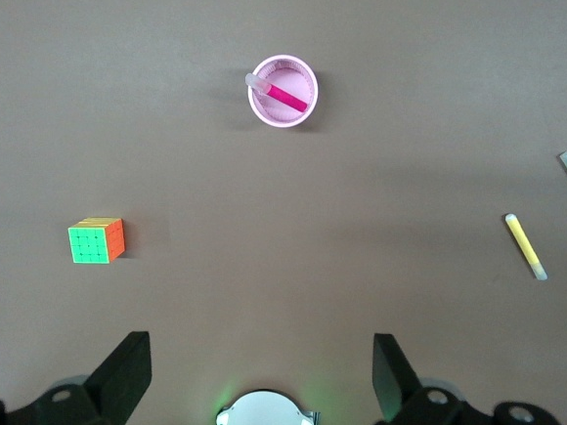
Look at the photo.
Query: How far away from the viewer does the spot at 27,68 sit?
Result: Around 58.2 cm
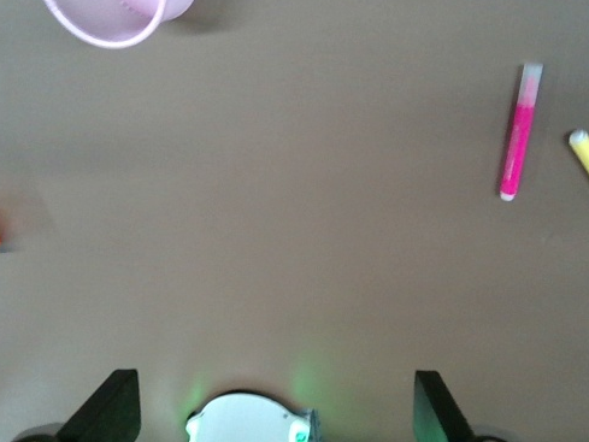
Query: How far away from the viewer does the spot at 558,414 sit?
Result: Around 63.9 cm
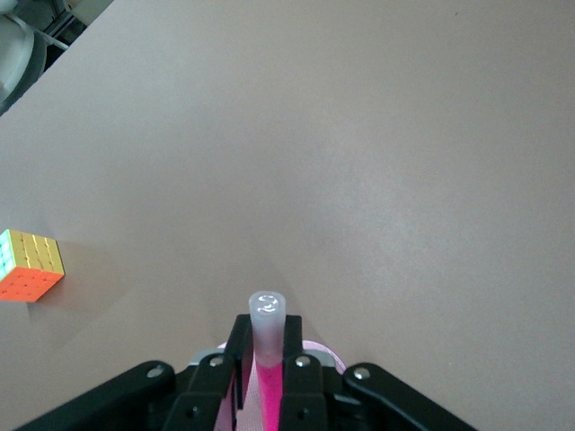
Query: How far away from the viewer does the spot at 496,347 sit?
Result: Around 23.9 cm
